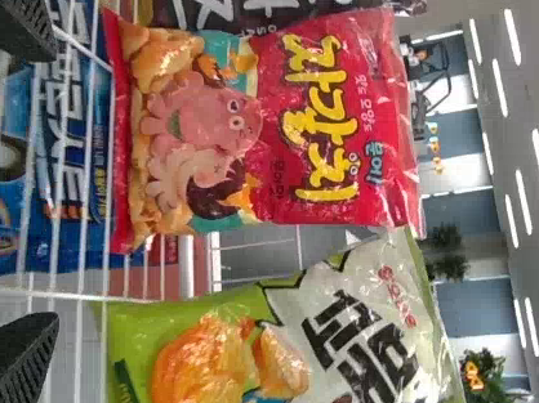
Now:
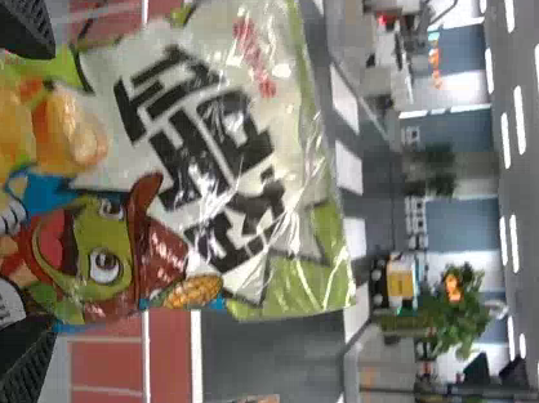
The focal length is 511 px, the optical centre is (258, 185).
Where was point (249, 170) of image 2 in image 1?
[406, 386]
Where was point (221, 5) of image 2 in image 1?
[366, 255]
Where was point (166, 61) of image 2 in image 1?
[338, 303]
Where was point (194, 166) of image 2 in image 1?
[371, 387]
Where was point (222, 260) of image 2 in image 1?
out of view
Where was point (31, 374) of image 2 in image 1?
on the gripper
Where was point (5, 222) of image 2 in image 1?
out of view
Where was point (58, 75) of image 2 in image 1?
[262, 315]
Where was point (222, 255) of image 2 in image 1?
out of view
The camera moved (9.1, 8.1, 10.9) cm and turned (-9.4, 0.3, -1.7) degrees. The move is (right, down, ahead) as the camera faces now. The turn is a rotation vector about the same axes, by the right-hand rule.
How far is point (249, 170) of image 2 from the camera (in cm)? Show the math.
Match in image 1: (406, 386)
Lens distortion: small
Without the rotation = (406, 386) rotated by (9.4, -0.3, 1.7) degrees = (391, 298)
Disparity in x = 391 − 249 = 142 px
Pixels from centre = 391 − 258 = 133 px
Depth = (focal length × move right − pixels from centre × move ahead) ÷ disparity = (511 × 9.1 − 133 × 10.9) ÷ 142 = (4650.1 − 1449.7) ÷ 142 = 3200.4 ÷ 142 = 22.5 cm
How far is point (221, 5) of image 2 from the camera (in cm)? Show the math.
Match in image 1: (366, 255)
Lens distortion: small
Without the rotation = (366, 255) rotated by (9.4, -0.3, 1.7) degrees = (361, 174)
Disparity in y = 174 − 5 = 169 px
Pixels from centre = 174 − 185 = -11 px
Depth = (focal length × move down − pixels from centre × move ahead) ÷ disparity = (511 × 8.1 − (-11) × 10.9) ÷ 169 = (4139.1 − (-119.9)) ÷ 169 = 4259 ÷ 169 = 25.2 cm
